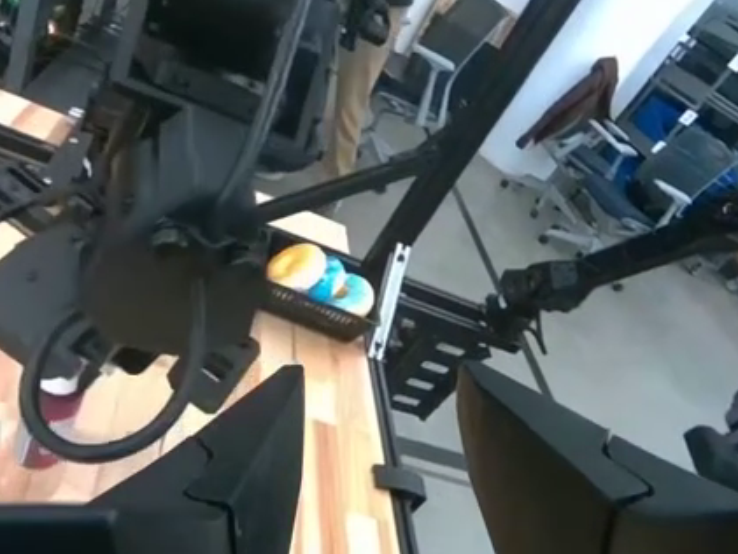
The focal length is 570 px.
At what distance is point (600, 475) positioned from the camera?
0.07m

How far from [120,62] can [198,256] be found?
78 mm

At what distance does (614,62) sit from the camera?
14.259 feet

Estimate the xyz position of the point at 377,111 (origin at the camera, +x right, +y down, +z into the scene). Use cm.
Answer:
(4.5, -96.2, 333.4)

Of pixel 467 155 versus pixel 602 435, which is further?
pixel 467 155

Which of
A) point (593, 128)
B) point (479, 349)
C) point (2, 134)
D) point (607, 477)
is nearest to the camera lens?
point (607, 477)

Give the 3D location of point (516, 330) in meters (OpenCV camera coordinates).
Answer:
(0.225, 0.083, 0.888)

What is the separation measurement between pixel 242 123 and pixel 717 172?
424.1 centimetres

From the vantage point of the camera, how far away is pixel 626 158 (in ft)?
13.61

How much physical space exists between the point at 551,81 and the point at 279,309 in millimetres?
4371

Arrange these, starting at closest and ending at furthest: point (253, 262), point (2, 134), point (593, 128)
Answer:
point (253, 262) < point (2, 134) < point (593, 128)

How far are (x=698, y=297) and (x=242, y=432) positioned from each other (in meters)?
5.75

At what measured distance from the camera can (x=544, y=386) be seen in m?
2.64

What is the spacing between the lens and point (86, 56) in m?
2.44

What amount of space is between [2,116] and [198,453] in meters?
0.81

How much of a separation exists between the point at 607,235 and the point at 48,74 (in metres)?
3.79

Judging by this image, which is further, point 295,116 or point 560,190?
point 560,190

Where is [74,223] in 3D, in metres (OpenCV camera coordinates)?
(-0.137, -0.025, 0.256)

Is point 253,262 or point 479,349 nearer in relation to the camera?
point 253,262

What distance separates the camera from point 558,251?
407.6 centimetres

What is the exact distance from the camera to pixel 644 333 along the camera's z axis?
375.6 cm

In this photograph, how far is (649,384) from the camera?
321.2 cm

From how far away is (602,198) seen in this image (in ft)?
13.77
